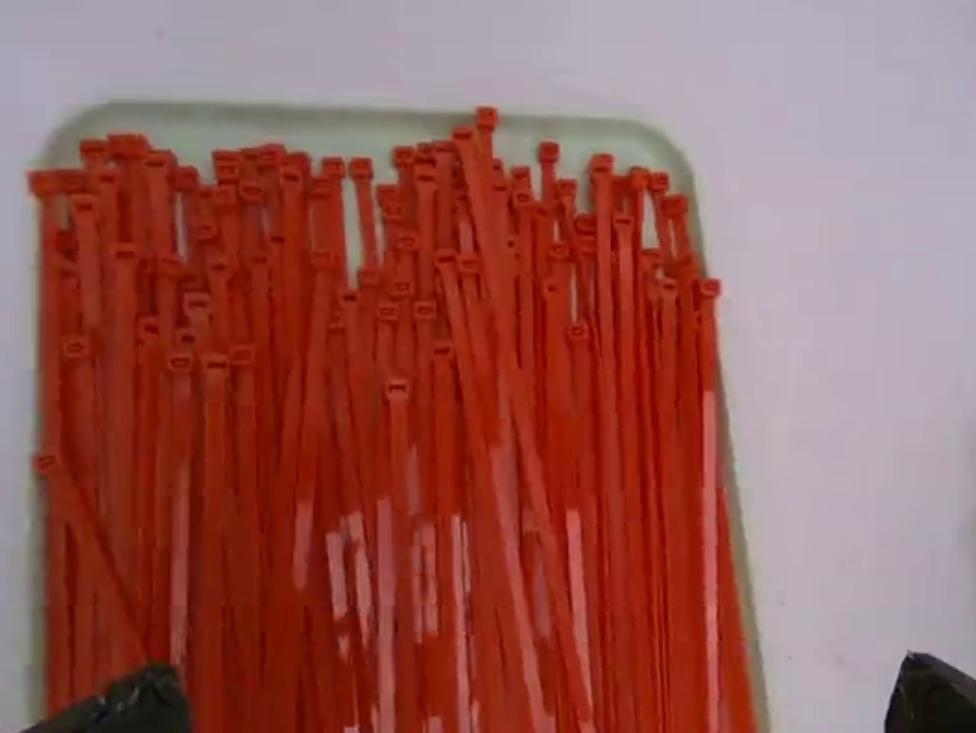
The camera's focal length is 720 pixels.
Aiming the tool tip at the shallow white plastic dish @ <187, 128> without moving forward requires 14.1 cm to the left and 5.7 cm up.
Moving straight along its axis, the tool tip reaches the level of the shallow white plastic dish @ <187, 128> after 24.1 cm.
